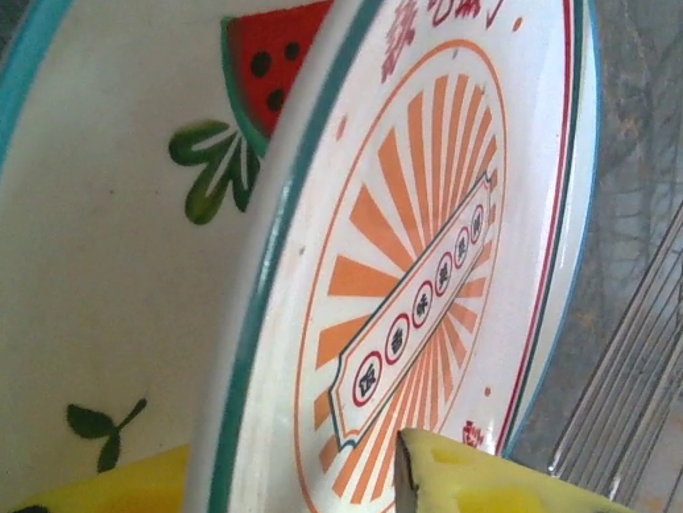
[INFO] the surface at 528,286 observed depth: 18.8 cm
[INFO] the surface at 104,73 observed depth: 7.2 cm
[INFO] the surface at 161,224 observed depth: 8.5 cm
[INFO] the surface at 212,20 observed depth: 8.3 cm
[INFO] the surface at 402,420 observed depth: 13.1 cm
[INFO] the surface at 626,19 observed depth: 24.7 cm
